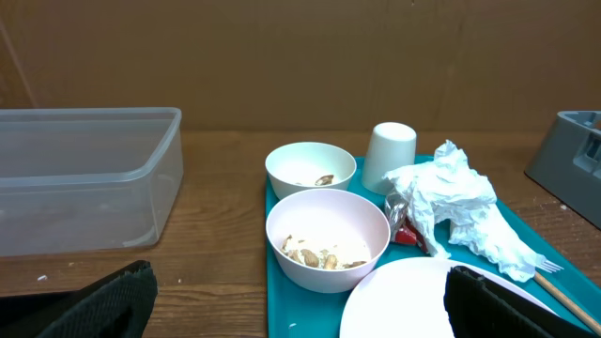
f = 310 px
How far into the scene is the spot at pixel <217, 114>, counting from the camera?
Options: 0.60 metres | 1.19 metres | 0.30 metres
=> 0.60 metres
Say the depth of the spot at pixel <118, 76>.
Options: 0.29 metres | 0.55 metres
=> 0.55 metres
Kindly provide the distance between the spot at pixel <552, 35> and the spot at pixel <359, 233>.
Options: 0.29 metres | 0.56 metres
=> 0.56 metres
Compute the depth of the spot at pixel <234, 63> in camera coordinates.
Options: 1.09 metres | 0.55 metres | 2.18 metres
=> 0.55 metres
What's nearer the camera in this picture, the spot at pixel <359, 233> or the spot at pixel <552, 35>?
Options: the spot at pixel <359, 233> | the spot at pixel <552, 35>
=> the spot at pixel <359, 233>
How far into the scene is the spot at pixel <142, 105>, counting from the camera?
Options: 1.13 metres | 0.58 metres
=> 0.58 metres
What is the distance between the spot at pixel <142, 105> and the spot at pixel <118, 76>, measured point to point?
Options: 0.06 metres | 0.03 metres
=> 0.06 metres
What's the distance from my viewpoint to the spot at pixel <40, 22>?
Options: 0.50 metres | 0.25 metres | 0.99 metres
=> 0.50 metres
